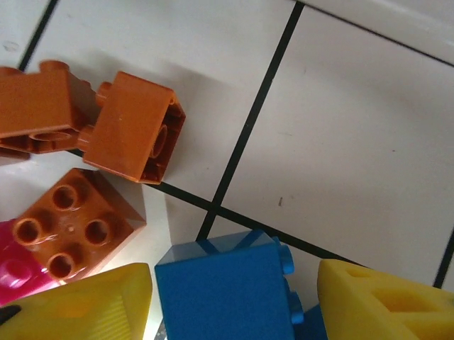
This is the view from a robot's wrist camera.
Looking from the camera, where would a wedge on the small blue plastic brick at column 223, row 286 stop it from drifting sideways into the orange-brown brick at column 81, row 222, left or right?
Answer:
left
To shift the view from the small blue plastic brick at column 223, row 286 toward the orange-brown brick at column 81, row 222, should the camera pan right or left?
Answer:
left
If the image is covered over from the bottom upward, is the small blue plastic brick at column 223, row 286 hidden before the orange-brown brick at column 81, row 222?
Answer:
yes
